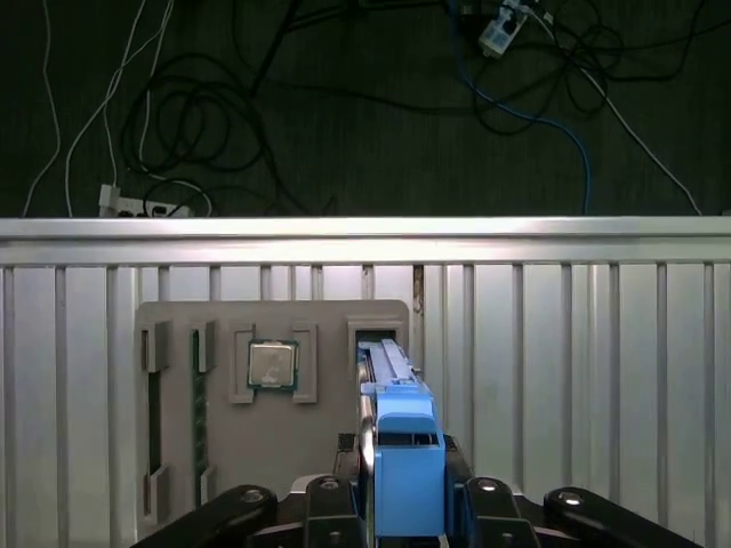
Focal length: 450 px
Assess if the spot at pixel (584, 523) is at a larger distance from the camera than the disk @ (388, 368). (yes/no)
No.
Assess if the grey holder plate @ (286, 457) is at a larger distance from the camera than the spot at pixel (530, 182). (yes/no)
No.
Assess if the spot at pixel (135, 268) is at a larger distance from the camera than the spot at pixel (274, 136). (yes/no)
No.
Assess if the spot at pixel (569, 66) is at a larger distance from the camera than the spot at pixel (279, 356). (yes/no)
Yes.
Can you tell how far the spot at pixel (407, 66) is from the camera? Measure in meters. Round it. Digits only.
1.20
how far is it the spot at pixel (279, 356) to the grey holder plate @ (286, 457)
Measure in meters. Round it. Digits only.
0.08
